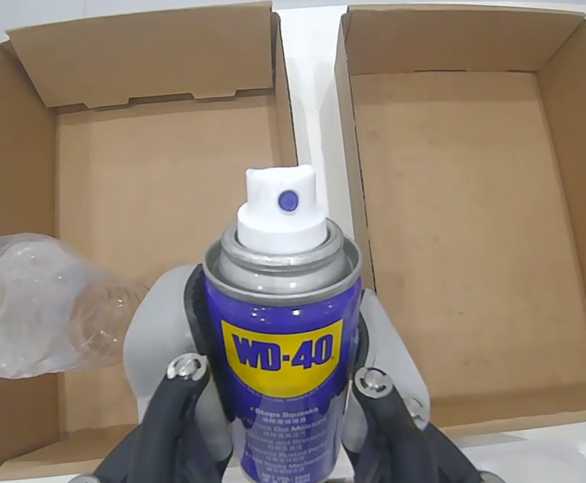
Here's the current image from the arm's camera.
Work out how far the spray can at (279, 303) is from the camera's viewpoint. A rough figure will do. It's about 3 in away.
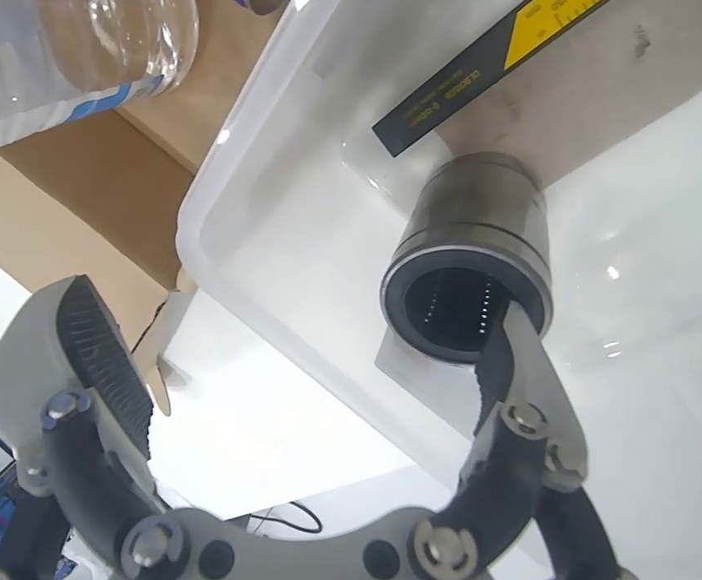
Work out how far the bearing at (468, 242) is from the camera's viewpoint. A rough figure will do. It's about 5 in away.
